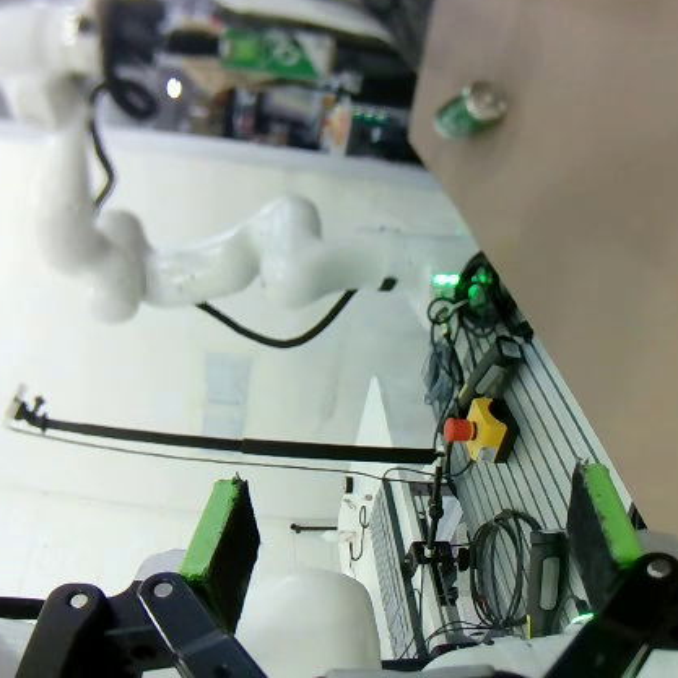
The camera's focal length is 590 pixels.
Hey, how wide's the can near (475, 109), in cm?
Approx. 5.4 cm.
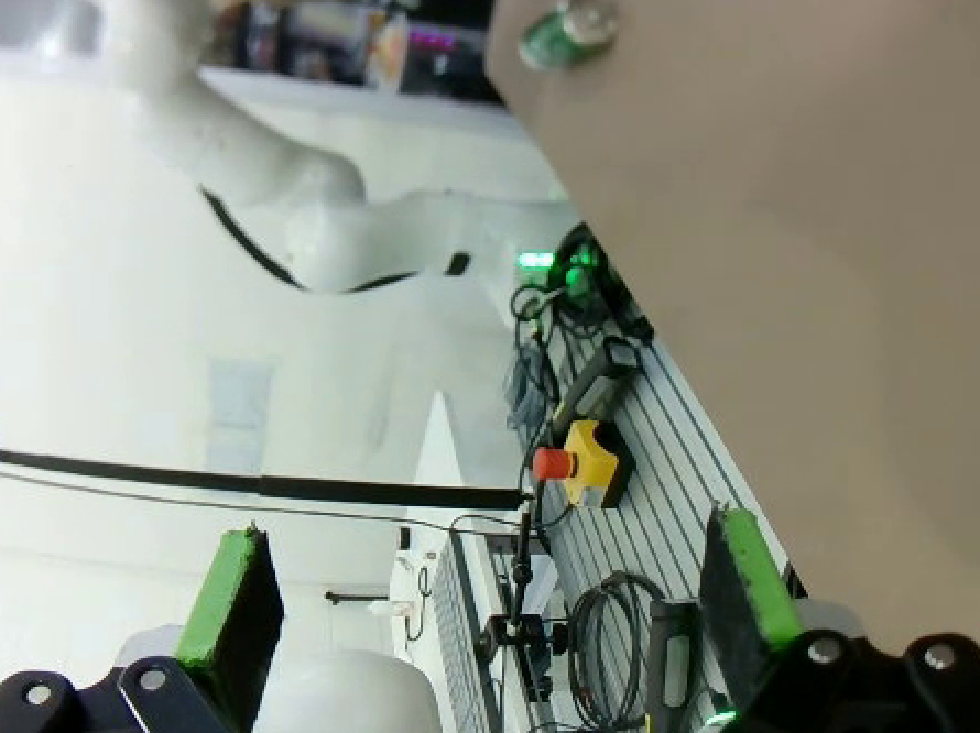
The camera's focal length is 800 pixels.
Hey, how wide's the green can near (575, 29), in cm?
Approx. 5.6 cm.
